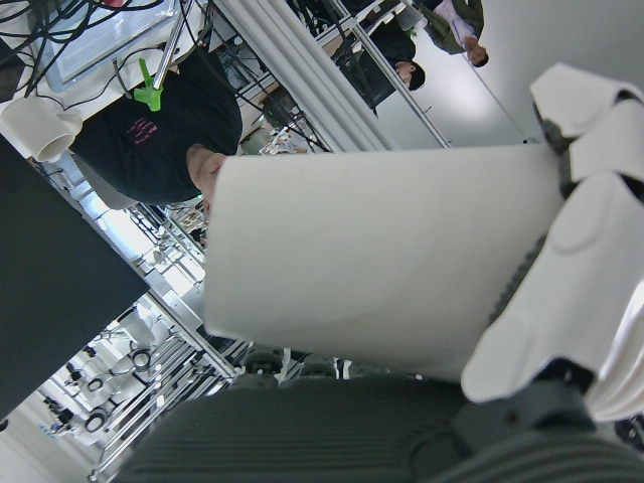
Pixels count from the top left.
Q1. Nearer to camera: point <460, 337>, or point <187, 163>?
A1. Point <460, 337>.

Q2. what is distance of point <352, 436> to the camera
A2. Approximately 0.09 m.

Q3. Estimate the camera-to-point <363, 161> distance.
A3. Approximately 0.12 m.

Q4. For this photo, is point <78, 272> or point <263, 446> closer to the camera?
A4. Point <263, 446>.

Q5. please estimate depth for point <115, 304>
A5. Approximately 0.61 m.

